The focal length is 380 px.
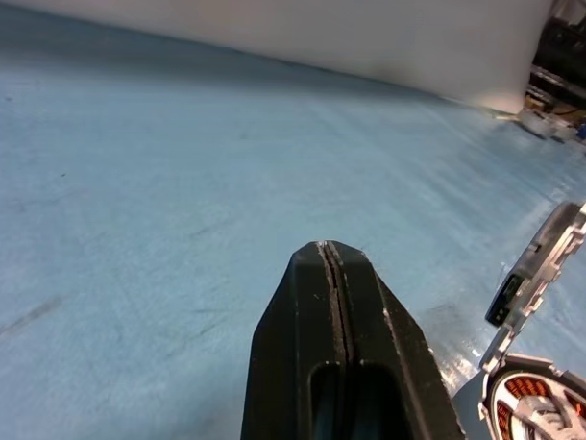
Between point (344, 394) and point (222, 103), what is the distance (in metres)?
0.32

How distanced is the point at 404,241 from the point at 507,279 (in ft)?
0.42

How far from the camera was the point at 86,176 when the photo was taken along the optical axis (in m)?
0.20

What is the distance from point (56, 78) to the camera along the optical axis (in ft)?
0.88

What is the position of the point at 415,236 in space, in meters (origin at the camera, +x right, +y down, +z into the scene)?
(0.092, 0.013, 0.284)

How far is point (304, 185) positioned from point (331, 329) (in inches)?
8.69

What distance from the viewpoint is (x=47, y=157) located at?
0.20 metres

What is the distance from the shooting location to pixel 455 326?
0.723ft

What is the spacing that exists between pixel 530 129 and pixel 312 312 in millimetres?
979

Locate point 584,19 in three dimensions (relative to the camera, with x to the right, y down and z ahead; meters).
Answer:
(0.645, -0.444, 0.824)

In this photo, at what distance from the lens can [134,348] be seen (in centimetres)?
14.1

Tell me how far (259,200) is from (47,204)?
0.385ft

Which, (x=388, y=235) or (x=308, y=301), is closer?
(x=308, y=301)

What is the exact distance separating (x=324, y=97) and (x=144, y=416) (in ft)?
1.33

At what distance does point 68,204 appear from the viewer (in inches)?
7.20

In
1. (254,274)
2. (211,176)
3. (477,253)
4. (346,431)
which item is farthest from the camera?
(477,253)

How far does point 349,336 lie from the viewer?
65mm

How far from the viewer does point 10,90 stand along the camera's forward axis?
0.23m

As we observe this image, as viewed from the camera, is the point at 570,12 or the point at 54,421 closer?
the point at 54,421

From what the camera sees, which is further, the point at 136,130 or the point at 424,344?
the point at 136,130

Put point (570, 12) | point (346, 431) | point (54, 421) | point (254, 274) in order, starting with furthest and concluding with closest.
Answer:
point (570, 12) → point (254, 274) → point (54, 421) → point (346, 431)

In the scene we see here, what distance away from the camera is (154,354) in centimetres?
14.2

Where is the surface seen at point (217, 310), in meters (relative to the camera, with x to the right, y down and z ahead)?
(-0.034, 0.041, 0.169)
